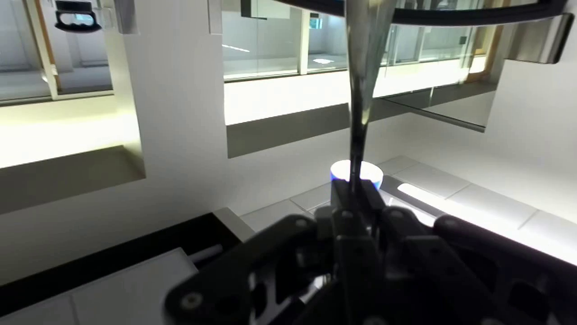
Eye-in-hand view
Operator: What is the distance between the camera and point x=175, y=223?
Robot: 2.23m, roughly.
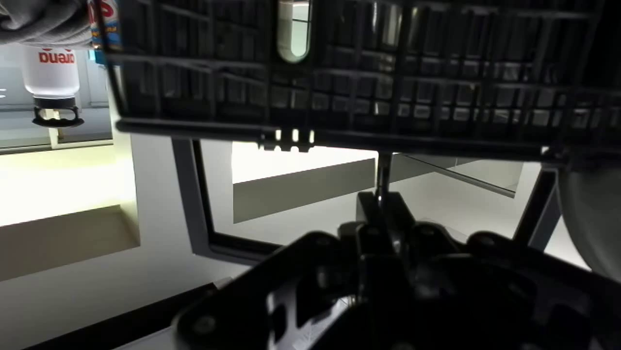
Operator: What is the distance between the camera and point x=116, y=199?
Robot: 2.49m, roughly.
